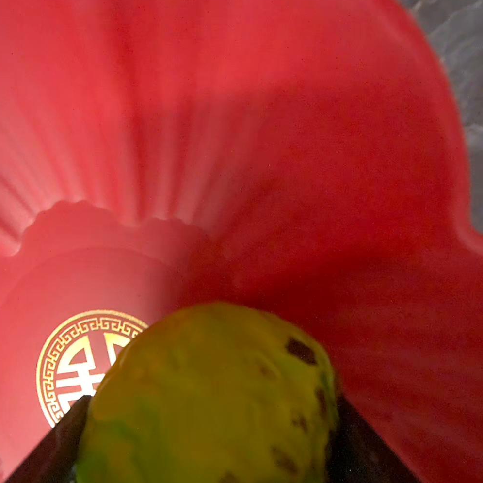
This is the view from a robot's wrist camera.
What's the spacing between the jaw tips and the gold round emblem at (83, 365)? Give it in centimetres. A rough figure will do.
I'd put it at 6 cm.

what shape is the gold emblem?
it's round, with a patterned border around the edge.

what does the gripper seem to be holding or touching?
a yellow-green thing with dark brown spots

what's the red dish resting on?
a grey surface

